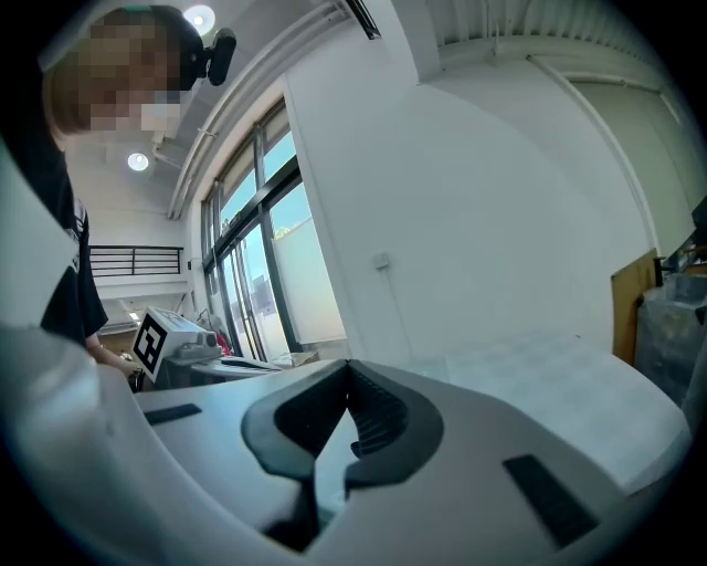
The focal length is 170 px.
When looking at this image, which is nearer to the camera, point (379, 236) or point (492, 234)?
point (492, 234)

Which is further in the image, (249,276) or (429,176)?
(249,276)

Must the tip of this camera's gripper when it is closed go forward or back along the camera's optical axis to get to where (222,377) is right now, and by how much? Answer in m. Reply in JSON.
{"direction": "forward", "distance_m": 0.032}

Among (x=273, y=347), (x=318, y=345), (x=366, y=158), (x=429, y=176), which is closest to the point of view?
(x=429, y=176)

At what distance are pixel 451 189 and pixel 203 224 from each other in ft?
15.62

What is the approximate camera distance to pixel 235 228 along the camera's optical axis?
2.16m

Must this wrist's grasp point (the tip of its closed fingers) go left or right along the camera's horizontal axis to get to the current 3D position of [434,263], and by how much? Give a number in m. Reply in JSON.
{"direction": "right", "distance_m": 0.431}

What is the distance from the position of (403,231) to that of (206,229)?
430.6 centimetres

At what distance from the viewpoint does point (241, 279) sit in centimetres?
220.3

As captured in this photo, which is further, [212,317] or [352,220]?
[212,317]

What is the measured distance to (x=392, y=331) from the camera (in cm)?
93.2

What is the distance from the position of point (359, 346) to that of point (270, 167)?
2.52 metres

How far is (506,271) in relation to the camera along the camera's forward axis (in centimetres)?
64.1

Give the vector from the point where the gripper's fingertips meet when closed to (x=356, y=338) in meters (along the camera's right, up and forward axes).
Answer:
(0.029, -0.327, 0.927)

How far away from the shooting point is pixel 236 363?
0.584 ft

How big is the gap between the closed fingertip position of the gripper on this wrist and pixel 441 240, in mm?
863

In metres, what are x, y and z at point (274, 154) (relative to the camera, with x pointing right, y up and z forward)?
(-1.120, 1.795, 1.934)

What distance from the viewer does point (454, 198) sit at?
742 mm

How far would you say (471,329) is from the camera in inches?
28.59

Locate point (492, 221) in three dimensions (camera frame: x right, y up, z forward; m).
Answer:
(0.690, 0.286, 0.662)

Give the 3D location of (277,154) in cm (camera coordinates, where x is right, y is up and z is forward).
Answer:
(-104.4, 174.7, 189.3)

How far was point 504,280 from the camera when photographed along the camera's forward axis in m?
0.65

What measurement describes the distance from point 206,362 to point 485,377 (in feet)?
2.01

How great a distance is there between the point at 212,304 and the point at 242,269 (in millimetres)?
1566

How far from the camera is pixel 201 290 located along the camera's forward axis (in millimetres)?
2886

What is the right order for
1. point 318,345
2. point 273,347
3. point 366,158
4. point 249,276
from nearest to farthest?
point 366,158
point 318,345
point 273,347
point 249,276

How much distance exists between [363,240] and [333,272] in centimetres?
29.2
